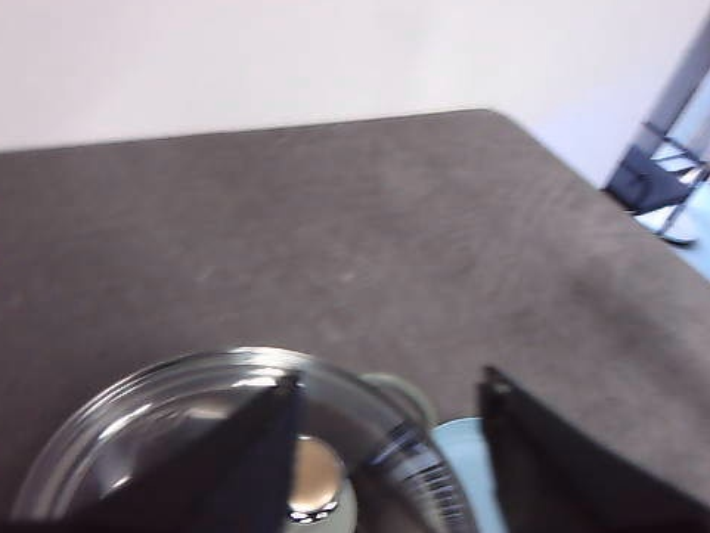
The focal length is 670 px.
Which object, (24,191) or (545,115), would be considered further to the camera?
(545,115)

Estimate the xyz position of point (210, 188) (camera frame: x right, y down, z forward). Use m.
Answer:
(-0.169, -0.092, 0.794)

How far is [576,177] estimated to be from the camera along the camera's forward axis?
1111mm

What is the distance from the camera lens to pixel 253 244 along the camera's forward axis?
0.742 meters

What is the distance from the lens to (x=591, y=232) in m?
0.982

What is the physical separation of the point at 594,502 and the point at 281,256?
0.671 meters

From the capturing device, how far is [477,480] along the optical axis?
0.585m

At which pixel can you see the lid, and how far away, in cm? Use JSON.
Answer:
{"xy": [130, 448], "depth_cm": 39.0}

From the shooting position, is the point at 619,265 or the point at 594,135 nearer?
the point at 619,265

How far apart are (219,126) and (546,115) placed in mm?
777

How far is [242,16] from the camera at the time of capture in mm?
794

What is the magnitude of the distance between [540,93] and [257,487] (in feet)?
4.334

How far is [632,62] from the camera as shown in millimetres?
1439

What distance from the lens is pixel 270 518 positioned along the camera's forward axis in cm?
11.0

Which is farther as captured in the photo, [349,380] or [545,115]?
[545,115]

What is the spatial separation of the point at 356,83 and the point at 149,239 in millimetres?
436

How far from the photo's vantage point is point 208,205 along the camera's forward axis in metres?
0.768

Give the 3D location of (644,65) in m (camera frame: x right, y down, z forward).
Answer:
(0.655, -0.455, 1.484)
